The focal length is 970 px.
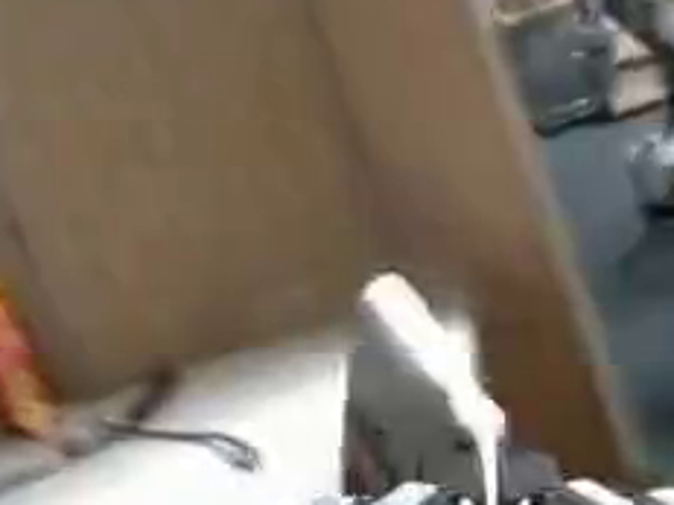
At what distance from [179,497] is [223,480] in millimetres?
45

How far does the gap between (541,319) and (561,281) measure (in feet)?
0.246

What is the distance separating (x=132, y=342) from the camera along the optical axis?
4.828ft

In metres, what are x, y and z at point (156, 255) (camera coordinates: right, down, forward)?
(-0.257, 0.004, 1.439)

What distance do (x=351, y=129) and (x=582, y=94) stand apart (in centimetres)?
507.4

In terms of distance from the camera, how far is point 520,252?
112.0 centimetres

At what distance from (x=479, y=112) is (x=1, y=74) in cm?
71.8

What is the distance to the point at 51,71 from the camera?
139.3 centimetres

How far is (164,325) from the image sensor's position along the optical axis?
4.790ft

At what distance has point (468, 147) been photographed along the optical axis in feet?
3.672

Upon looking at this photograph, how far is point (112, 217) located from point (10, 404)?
0.293 meters

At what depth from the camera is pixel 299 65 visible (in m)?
1.353

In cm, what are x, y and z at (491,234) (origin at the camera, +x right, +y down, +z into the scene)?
(19.1, -2.1, 115.9)

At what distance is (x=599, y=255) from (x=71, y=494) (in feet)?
10.151

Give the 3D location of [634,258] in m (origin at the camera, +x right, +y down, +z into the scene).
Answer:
(1.165, 0.023, 3.647)

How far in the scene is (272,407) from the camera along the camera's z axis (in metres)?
1.084

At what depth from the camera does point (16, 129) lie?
1419 millimetres

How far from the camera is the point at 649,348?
284.5 cm
